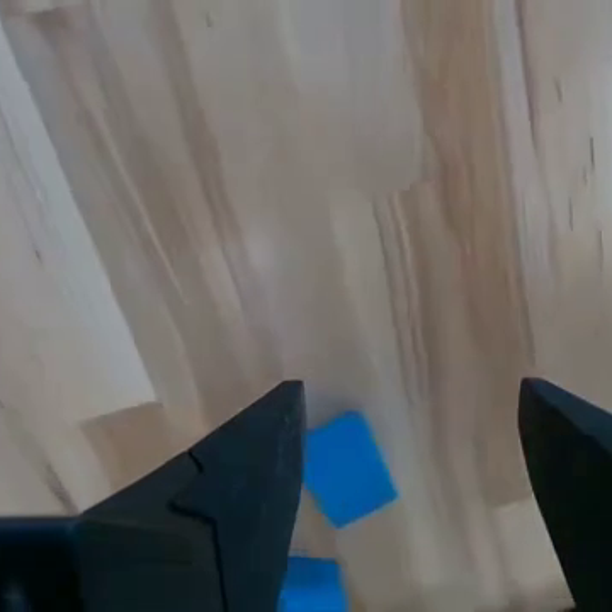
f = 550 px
Q: how should u move the fingers to reach the small blue cube block at (x=351, y=468) (side, height, depth)
1) left by 2 centimeters, up by 9 centimeters, forward by 10 centimeters 2) left by 2 centimeters, down by 9 centimeters, forward by 10 centimeters
A: 2)
